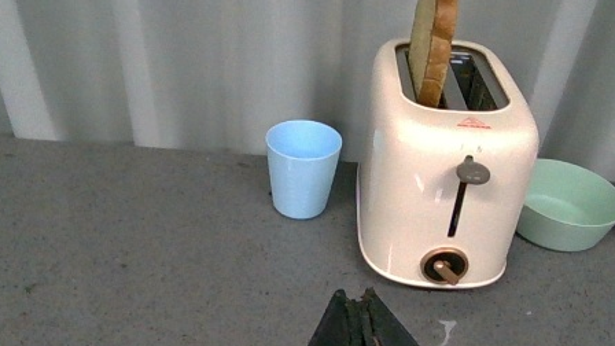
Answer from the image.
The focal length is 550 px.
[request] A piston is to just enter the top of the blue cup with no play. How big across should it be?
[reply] roughly 7.8 cm
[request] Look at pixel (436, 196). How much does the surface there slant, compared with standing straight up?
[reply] roughly 0°
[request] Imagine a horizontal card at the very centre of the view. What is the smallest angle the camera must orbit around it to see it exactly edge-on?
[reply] roughly 32°
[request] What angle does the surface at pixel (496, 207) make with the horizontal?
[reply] roughly 87°
